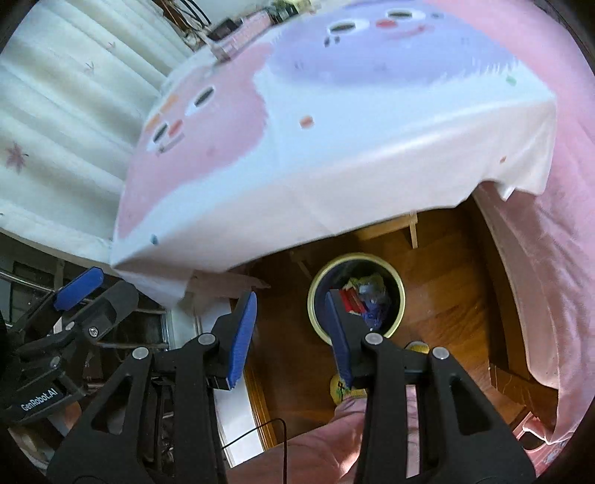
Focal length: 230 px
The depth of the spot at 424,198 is 20.0 centimeters.
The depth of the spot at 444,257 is 64.2 centimeters.
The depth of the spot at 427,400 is 4.9 centimeters.
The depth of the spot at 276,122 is 21.0 centimeters.
